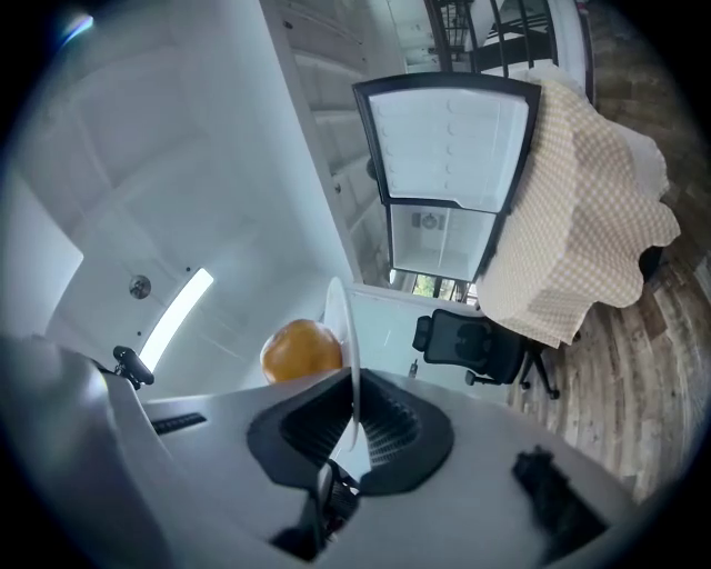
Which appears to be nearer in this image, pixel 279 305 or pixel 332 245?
pixel 332 245

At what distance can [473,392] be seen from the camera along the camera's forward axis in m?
1.351

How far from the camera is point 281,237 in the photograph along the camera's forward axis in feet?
8.350

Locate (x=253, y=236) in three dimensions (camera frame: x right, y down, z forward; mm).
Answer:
(-1712, -802, 2440)

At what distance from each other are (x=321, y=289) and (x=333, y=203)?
134.6 centimetres

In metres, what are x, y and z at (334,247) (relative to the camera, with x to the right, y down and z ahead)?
(-0.313, -0.511, 2.229)

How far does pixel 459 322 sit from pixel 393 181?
137.3 centimetres

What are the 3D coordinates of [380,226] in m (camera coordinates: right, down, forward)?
(0.785, -2.052, 5.633)

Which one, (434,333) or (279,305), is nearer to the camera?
(434,333)

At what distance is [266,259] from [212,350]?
178.9 cm

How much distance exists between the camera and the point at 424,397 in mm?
68

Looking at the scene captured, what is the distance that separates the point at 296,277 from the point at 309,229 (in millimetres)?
1119

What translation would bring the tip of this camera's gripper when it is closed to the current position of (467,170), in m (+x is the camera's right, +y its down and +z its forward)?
(0.328, -0.389, 0.278)

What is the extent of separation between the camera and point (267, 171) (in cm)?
163.4

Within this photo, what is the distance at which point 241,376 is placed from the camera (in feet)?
6.427

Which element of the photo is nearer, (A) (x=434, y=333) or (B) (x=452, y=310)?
(A) (x=434, y=333)

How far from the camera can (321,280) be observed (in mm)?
2761

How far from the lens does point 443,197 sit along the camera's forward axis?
49.1cm

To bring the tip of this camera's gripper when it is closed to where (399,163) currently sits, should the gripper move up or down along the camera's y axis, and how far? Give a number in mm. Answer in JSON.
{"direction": "up", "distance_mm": 436}

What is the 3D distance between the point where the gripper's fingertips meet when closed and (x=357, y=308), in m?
2.162

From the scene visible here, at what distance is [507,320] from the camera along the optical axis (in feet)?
1.451

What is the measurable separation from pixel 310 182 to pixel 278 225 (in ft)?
3.525

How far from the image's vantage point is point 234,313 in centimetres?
234.8

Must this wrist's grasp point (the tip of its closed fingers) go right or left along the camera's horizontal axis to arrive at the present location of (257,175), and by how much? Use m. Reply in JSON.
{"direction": "left", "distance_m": 1.273}

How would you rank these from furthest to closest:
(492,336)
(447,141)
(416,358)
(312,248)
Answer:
(312,248)
(416,358)
(492,336)
(447,141)

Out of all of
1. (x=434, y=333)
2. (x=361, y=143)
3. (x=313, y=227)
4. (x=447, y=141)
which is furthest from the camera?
(x=361, y=143)

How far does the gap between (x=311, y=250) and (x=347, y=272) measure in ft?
2.166
